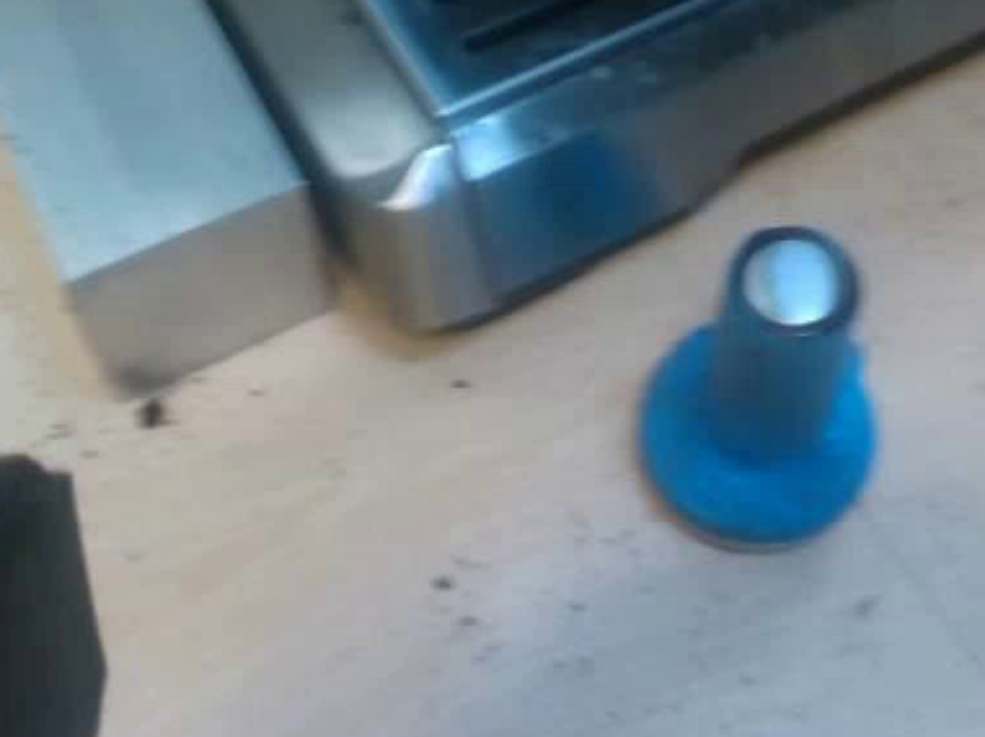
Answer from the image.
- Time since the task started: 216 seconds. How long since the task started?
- 216 seconds
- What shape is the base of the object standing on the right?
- Round, like a disc
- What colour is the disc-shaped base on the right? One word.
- Blue
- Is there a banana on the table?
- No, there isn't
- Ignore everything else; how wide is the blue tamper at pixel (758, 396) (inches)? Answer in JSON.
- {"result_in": 2}
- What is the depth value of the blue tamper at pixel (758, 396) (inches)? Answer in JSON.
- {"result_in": 12}
